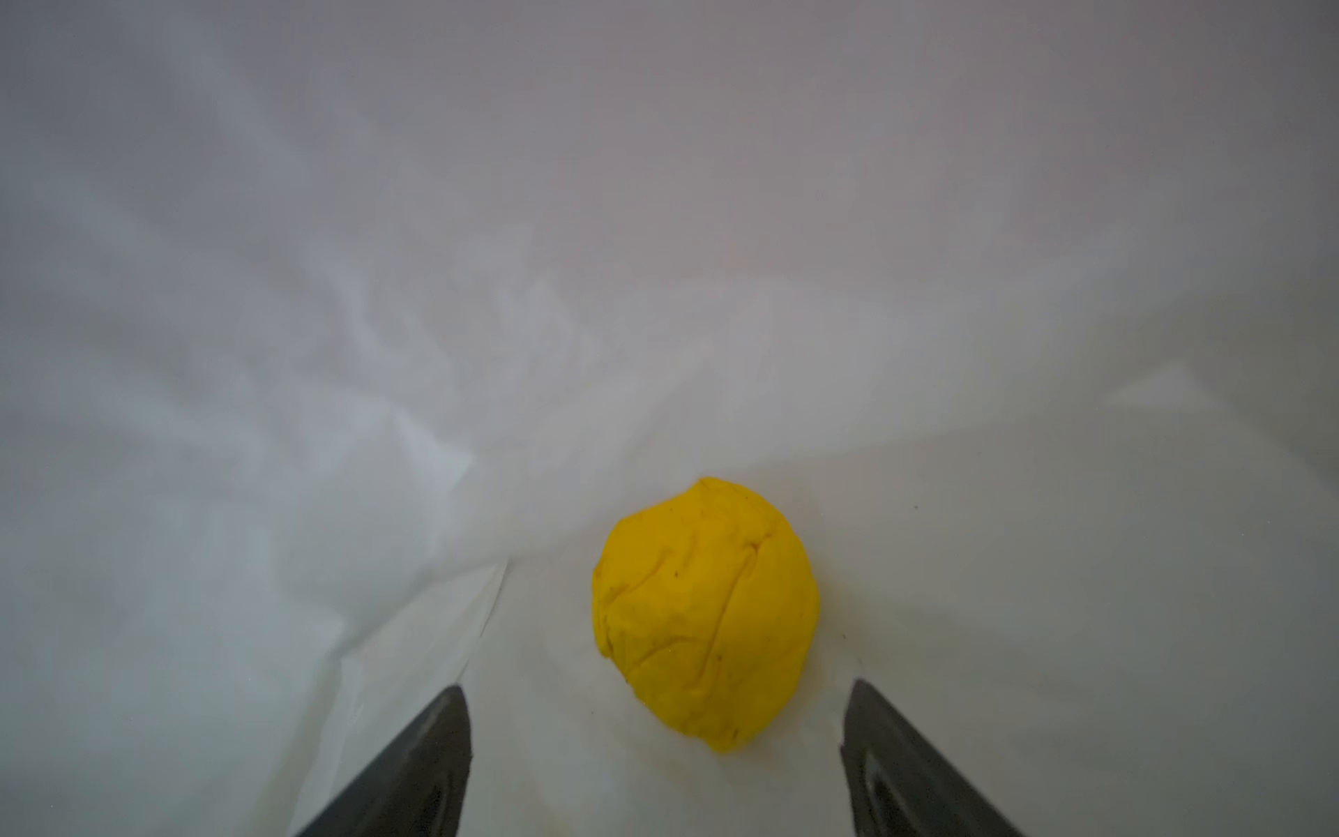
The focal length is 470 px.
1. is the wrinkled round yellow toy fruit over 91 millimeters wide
No.
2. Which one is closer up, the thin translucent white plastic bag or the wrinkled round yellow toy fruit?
The wrinkled round yellow toy fruit.
